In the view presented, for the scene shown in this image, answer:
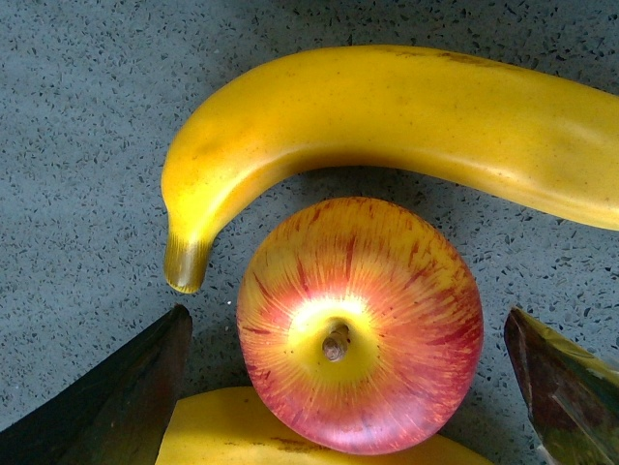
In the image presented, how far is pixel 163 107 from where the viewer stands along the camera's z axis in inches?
7.16

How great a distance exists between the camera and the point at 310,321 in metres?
0.100

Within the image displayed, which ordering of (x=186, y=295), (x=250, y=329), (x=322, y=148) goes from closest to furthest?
(x=250, y=329) < (x=322, y=148) < (x=186, y=295)

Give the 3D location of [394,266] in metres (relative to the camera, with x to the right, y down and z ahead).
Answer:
(0.021, 0.007, 0.094)

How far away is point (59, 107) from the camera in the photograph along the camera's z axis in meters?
0.201

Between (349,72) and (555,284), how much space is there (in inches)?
4.21

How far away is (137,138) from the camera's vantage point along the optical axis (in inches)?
7.39

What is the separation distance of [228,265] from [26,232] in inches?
4.99

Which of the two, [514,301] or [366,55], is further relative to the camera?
[514,301]

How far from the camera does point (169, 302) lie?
19.0 centimetres

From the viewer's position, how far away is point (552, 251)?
14.1cm

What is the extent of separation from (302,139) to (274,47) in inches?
2.46

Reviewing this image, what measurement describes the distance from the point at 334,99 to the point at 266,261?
0.057 metres

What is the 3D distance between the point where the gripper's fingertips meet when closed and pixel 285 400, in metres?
0.027

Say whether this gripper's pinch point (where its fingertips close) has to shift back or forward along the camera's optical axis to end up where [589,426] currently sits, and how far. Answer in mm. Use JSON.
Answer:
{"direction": "back", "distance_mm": 29}

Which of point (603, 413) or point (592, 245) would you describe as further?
point (592, 245)

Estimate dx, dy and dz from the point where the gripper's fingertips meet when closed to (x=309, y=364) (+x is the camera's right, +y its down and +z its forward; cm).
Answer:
(-0.9, 1.2, 0.0)

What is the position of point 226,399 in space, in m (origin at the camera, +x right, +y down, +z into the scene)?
(-0.034, 0.066, 0.158)

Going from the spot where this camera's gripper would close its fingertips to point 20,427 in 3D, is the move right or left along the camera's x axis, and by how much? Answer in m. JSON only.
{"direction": "left", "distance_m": 0.054}

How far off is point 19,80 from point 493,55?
23.6cm

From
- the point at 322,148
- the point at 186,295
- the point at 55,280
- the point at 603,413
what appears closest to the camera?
the point at 603,413

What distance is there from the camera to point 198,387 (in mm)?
187

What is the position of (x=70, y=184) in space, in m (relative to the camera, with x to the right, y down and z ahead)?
(-0.126, -0.028, 0.202)

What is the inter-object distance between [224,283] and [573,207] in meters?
0.138

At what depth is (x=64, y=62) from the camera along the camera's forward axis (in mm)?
198

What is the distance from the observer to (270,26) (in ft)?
0.540

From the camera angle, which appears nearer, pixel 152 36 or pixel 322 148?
pixel 322 148
